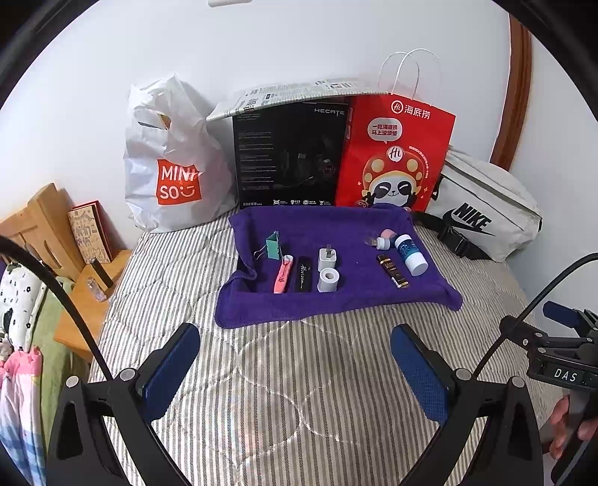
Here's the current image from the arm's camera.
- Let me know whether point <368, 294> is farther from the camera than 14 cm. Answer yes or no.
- yes
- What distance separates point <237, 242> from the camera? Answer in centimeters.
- 36.8 cm
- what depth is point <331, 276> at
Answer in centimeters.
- 33.5 cm
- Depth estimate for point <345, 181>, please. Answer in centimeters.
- 44.0 cm
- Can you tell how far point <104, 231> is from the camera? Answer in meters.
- 0.558 m
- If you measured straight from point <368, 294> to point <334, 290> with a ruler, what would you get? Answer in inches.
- 2.1 in
